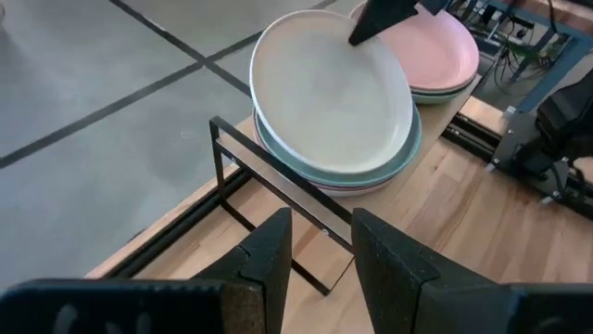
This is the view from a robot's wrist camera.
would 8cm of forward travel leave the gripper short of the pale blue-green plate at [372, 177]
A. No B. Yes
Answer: B. Yes
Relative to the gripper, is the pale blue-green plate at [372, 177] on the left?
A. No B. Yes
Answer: A. No
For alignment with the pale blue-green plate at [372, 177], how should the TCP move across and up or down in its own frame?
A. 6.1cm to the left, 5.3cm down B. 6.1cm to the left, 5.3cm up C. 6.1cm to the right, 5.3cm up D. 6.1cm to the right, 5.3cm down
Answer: D. 6.1cm to the right, 5.3cm down
